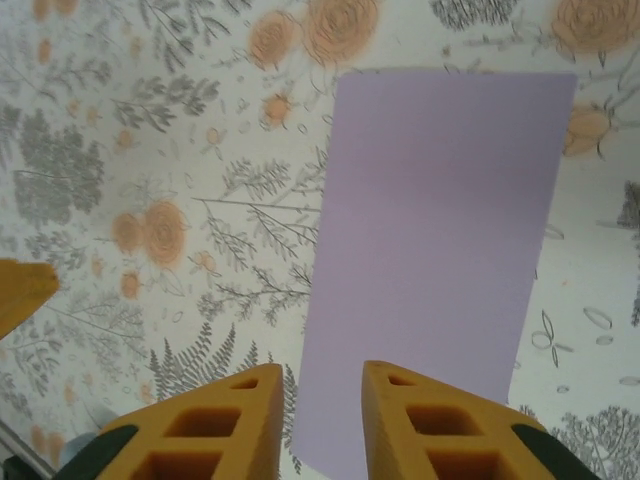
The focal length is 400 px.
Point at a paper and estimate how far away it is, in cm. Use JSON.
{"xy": [440, 230], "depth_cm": 17.0}
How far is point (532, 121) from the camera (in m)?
0.15
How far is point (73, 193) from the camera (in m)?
0.33
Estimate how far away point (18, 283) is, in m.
0.16
